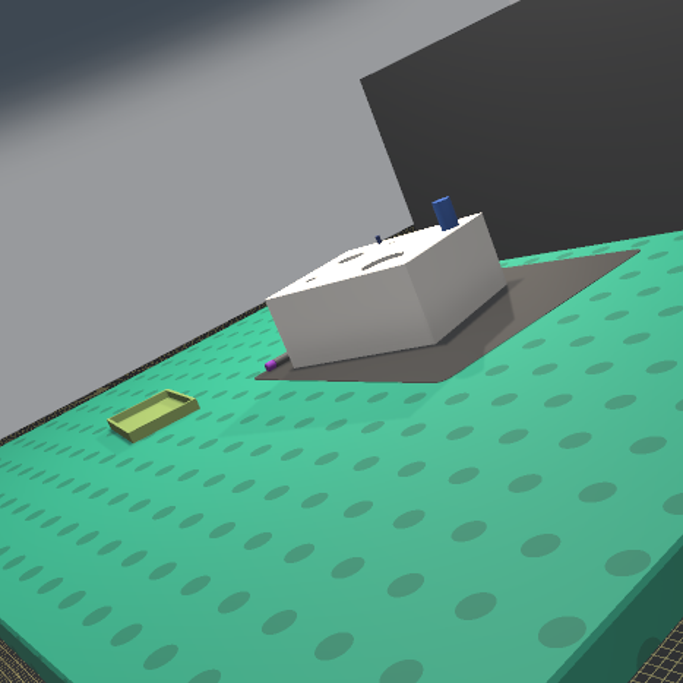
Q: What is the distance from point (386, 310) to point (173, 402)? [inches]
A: 12 in
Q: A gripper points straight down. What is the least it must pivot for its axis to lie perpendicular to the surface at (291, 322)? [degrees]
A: 90°
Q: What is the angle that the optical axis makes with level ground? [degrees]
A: 13°
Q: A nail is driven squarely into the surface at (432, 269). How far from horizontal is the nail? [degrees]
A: 0°
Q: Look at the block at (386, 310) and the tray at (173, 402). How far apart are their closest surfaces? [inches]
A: 4 in
